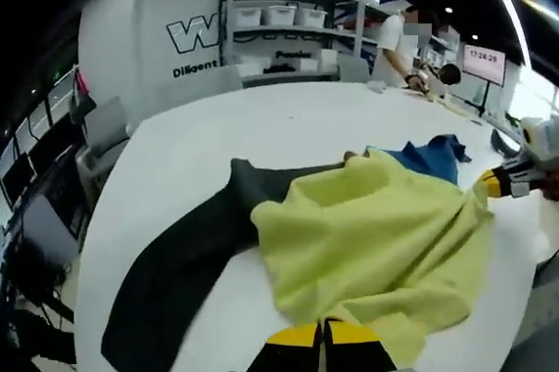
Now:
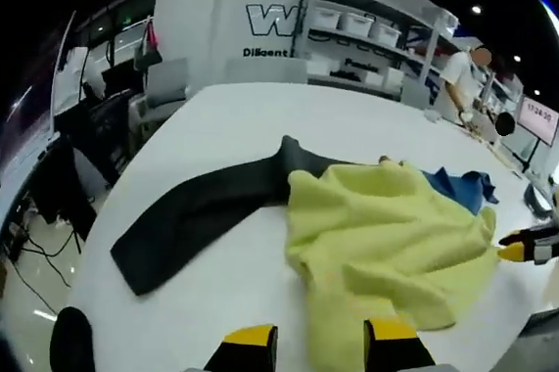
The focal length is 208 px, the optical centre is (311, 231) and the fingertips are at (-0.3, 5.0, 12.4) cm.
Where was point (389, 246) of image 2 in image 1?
[382, 256]
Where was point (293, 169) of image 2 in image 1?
[253, 204]
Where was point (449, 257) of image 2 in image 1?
[448, 245]
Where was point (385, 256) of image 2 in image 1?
[382, 271]
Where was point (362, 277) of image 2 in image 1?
[367, 304]
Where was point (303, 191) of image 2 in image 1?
[272, 226]
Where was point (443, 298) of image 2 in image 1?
[454, 292]
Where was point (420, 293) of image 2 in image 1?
[430, 296]
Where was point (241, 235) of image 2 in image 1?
[221, 298]
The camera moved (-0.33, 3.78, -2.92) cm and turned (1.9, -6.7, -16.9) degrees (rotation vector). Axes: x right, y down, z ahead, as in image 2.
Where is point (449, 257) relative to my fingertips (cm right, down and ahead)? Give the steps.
Match in image 1: (448, 245)
Lens distortion: too large to triangulate
Depth by eye ≈ 21.4 cm
Right of the camera ≈ 17.1 cm
Down from the camera ≈ 3.3 cm
From the fingertips = (right, down, depth) - fingertips = (17.1, 3.3, 21.4) - (-0.3, 5.0, 12.4) = (17.4, -1.7, 9.0) cm
Would closing now pinch that exact spot? no
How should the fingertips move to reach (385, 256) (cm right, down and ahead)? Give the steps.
Match in image 1: (382, 271)
Lens distortion: small
Corrected for the turn = (382, 271) rotated by (-1.9, 6.7, 16.9) degrees = (394, 304)
Disparity in y = 304 - 256 = 48 px
Pixels from centre = 304 - 231 = 73 px
Depth = (focal length · move down - pixels from centre · move ahead) / disparity = (208 · 3.78 - 73 · (-2.92)) / 48 = (786.24 - (-213.16)) / 48 = 999.4 / 48 = 20.8 cm
Right of the camera ≈ 7.8 cm
Down from the camera ≈ 2.7 cm
From the fingertips = (right, down, depth) - fingertips = (7.8, 2.7, 20.8) - (-0.3, 5.0, 12.4) = (8.1, -2.3, 8.4) cm
Would closing now pinch that exact spot? no
